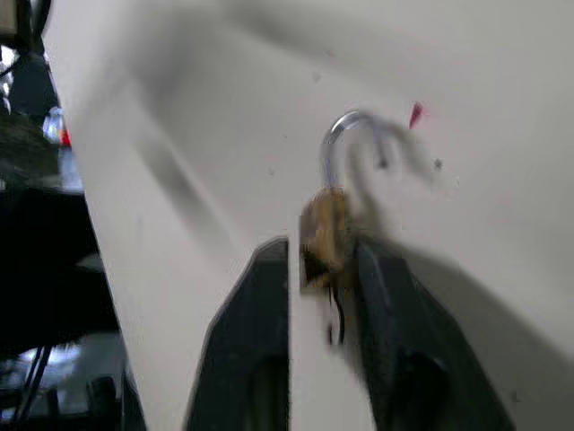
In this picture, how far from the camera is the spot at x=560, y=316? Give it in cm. 7.6 centimetres
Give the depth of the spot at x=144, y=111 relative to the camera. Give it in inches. 8.8 inches
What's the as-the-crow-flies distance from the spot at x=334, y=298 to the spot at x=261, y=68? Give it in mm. 110 millimetres
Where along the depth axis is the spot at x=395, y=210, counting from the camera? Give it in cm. 10.6 centimetres
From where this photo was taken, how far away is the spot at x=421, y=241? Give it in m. 0.099 metres
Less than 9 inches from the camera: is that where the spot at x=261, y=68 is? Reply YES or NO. YES
